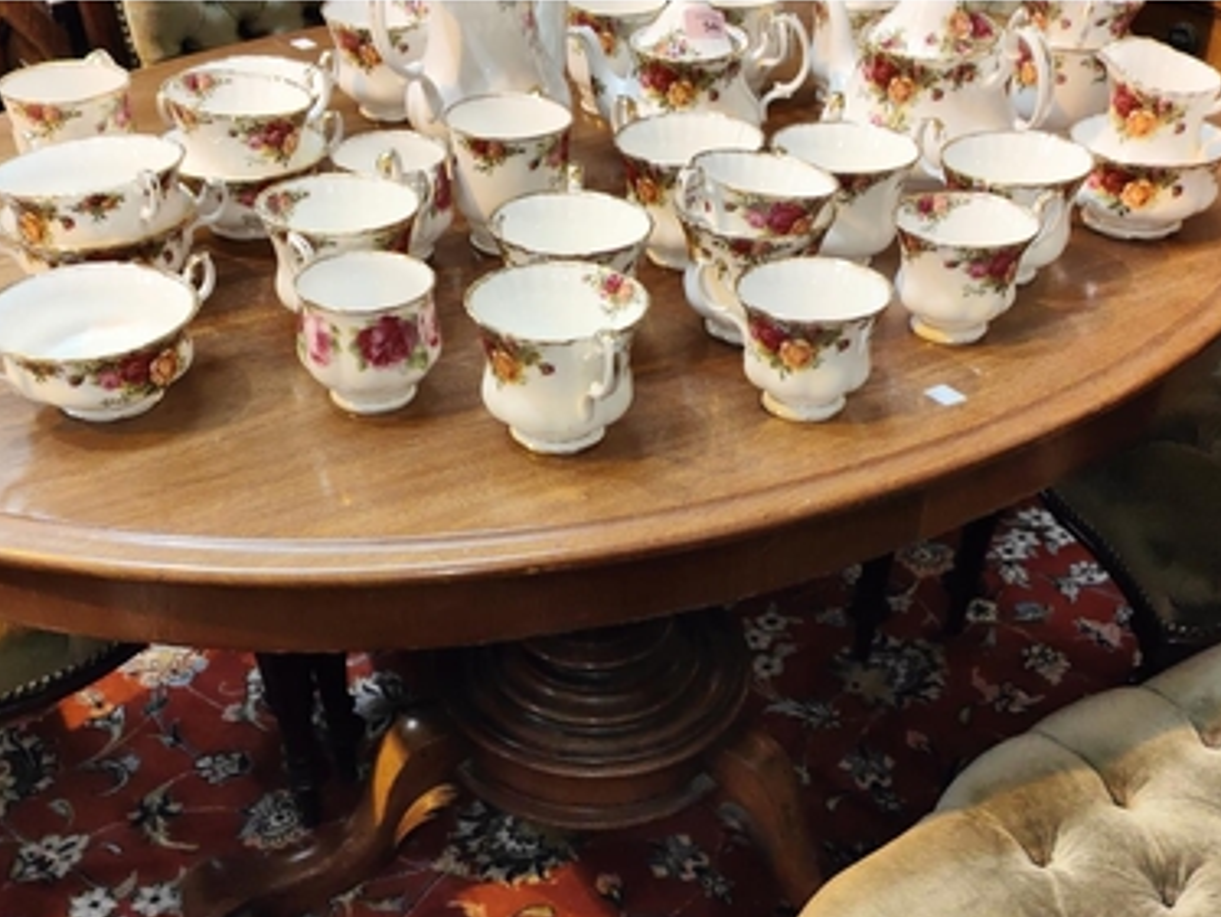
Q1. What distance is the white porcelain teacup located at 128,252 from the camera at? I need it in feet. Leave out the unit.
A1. 4.5

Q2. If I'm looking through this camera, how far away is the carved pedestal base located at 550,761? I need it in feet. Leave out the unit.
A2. 5.2

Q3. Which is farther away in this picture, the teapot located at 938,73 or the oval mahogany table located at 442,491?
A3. teapot

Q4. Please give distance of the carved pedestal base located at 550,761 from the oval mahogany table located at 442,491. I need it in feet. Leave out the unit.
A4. 1.3

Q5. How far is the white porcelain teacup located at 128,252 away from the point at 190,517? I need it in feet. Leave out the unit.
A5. 0.8

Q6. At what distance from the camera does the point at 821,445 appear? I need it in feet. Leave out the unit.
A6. 4.2

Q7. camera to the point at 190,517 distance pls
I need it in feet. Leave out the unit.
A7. 4.0

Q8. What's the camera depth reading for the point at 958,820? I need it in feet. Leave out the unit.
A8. 4.4

